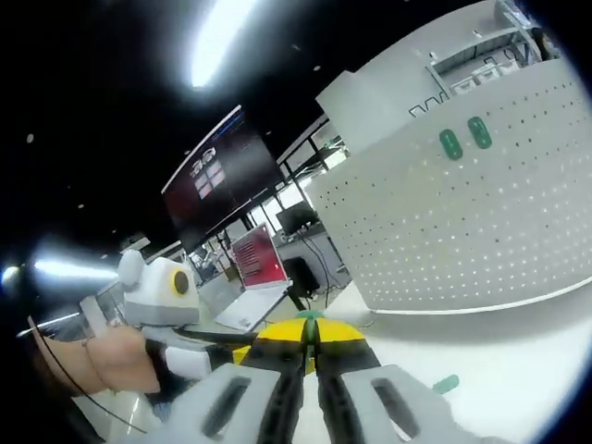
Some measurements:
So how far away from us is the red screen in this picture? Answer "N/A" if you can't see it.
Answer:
Approximately 0.799 m
